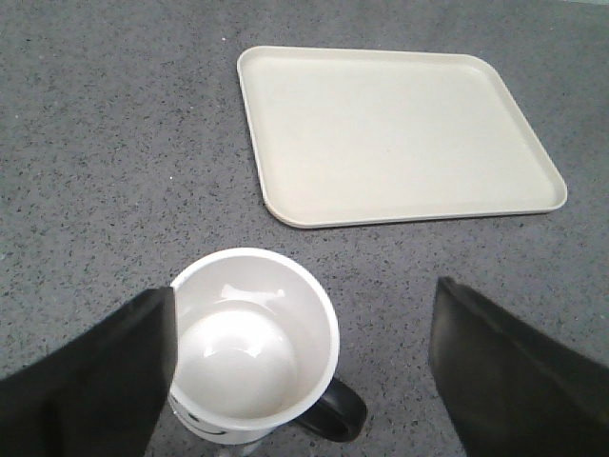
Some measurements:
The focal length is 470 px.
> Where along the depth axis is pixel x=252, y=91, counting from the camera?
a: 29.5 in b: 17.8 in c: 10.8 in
b: 17.8 in
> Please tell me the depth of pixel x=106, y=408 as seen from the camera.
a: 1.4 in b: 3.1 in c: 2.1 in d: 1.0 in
b: 3.1 in
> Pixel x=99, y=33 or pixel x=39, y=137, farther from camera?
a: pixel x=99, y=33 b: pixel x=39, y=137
a: pixel x=99, y=33
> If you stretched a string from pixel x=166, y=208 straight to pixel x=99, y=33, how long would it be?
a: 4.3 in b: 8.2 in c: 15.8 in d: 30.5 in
b: 8.2 in
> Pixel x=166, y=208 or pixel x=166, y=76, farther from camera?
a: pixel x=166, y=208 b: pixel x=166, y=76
b: pixel x=166, y=76
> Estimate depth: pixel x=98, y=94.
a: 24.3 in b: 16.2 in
b: 16.2 in
